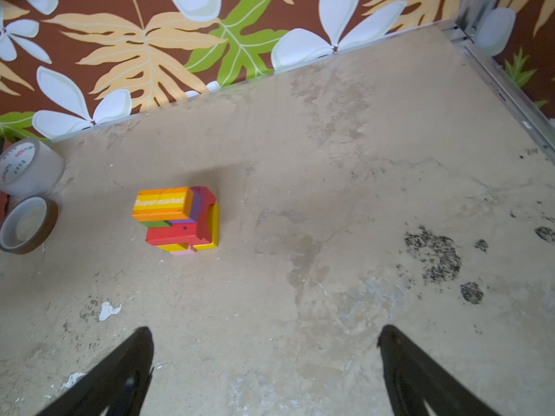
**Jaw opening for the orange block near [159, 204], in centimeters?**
3.0 centimeters

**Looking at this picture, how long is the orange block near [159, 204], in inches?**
2.4 inches

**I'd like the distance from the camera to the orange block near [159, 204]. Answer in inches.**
9.3 inches

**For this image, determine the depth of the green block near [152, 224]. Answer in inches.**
10.0 inches

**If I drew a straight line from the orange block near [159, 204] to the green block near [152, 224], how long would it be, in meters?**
0.032 meters

